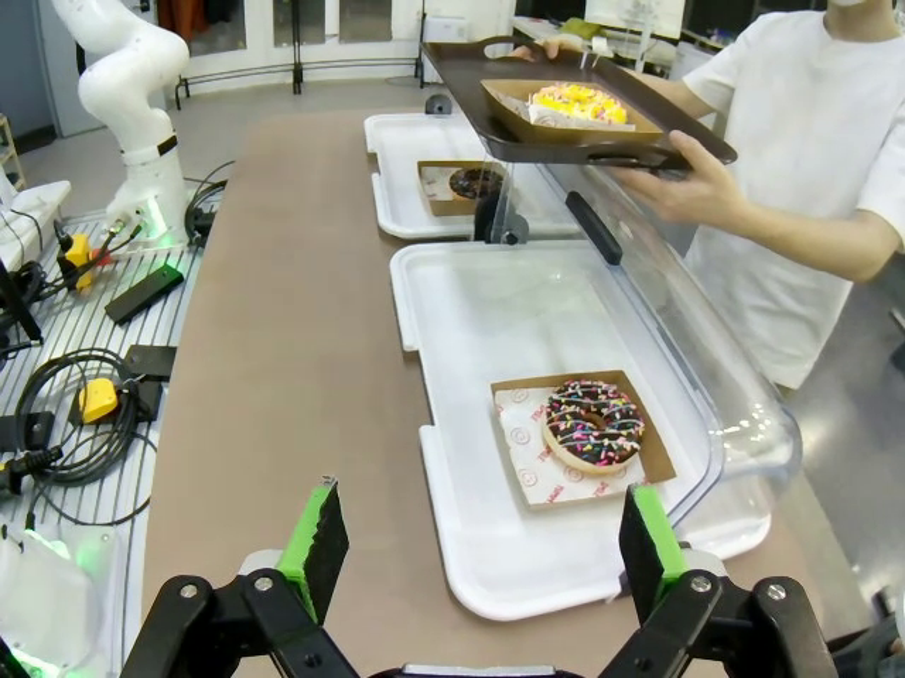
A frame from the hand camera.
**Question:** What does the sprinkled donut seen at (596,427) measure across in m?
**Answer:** 0.092m

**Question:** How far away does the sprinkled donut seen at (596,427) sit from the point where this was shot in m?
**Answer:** 0.437m

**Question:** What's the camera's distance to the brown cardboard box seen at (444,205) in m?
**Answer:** 0.718m

